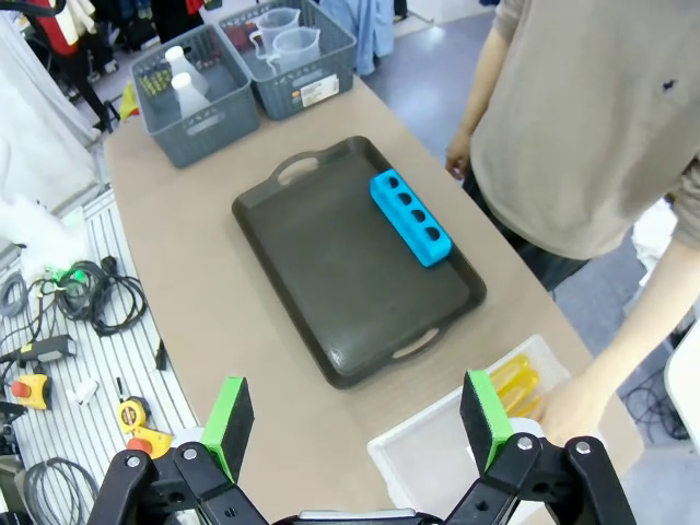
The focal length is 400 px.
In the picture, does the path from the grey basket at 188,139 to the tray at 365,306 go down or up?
down
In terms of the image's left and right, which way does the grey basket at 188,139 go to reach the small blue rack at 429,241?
right
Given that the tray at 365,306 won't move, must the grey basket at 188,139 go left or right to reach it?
right
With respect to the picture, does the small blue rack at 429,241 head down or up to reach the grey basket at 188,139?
up
